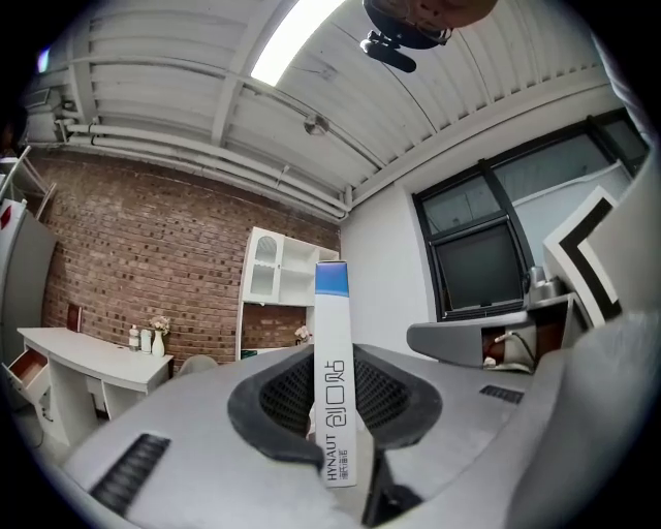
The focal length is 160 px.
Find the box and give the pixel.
(x=333, y=350)
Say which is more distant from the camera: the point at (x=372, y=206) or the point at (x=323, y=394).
the point at (x=372, y=206)
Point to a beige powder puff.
no beige powder puff visible
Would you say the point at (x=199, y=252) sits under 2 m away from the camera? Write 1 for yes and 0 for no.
1
